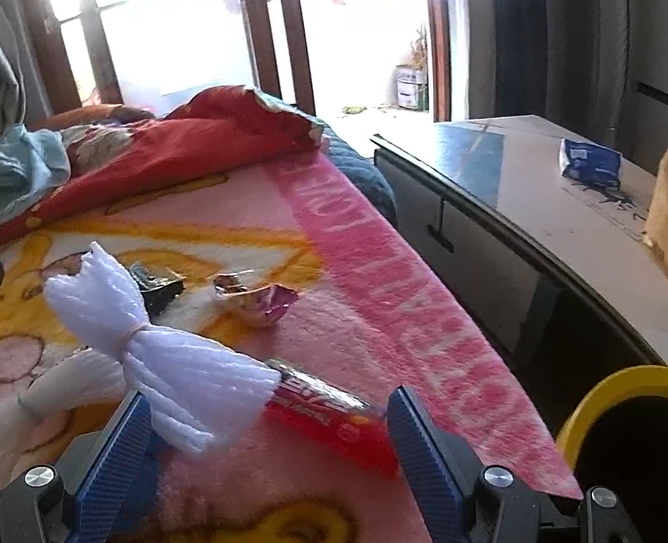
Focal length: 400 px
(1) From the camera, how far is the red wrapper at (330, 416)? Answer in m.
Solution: Close to 0.186 m.
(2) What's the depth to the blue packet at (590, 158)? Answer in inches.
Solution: I'd estimate 30.4 in.
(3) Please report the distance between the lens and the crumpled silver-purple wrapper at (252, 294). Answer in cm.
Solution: Roughly 27.2 cm.
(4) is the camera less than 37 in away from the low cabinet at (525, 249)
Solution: yes
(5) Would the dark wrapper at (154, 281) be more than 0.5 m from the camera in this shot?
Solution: no
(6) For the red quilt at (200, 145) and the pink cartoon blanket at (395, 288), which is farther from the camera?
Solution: That would be the red quilt.
